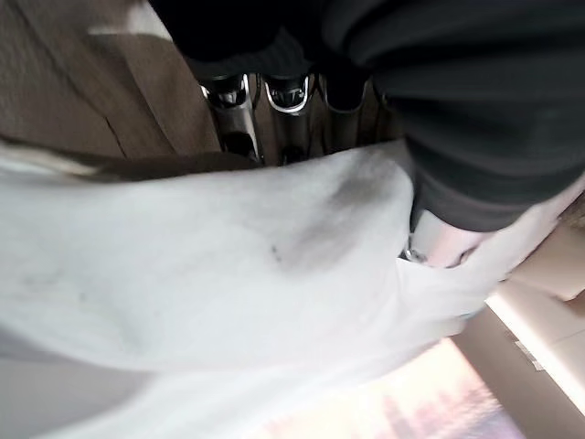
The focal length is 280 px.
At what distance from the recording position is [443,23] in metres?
0.100

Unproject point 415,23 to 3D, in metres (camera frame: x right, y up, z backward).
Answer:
(0.043, 0.078, -0.105)

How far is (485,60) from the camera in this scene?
10.2 cm

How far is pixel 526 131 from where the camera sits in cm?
11.7

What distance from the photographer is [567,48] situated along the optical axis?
0.090m

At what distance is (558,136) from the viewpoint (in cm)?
11.7

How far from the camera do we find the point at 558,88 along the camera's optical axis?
10.1cm

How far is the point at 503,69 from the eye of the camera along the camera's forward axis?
0.102 metres

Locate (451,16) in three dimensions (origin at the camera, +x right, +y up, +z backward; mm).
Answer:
(52, 75, -97)

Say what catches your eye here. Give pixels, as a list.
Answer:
- cloth (228, 265)

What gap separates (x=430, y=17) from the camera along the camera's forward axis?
10.0cm
